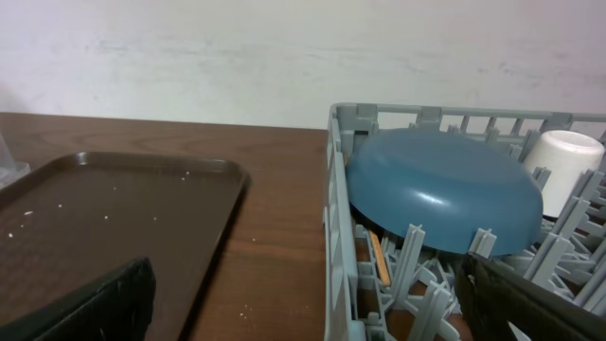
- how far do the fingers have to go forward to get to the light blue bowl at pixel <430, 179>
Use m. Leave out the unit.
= 0.168
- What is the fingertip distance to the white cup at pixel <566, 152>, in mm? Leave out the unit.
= 372
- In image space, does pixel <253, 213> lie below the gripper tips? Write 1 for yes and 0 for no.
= 0
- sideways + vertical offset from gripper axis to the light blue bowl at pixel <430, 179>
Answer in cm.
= 11.2 right; 4.8 down
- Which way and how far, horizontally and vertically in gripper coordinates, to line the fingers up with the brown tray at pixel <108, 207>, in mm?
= 242 left; 132 down
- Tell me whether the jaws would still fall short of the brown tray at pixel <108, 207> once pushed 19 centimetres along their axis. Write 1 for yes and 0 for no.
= 1
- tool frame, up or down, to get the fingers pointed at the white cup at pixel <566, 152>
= down
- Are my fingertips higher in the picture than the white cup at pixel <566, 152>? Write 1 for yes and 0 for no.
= 0
